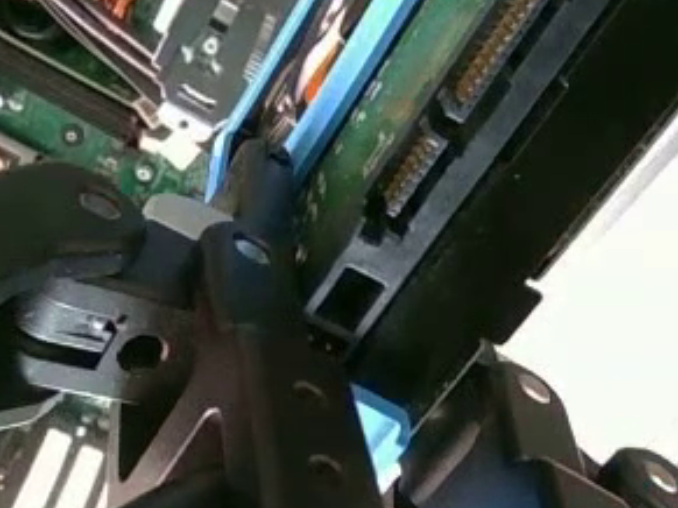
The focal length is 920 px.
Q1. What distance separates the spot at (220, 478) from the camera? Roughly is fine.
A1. around 8 centimeters

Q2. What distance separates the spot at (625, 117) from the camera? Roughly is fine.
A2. around 11 centimeters

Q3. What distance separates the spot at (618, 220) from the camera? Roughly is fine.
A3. around 47 centimeters

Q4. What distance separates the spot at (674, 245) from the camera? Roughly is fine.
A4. around 48 centimeters

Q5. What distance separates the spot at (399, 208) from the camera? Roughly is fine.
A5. around 12 centimeters

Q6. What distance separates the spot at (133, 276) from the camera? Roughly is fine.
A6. around 11 centimeters

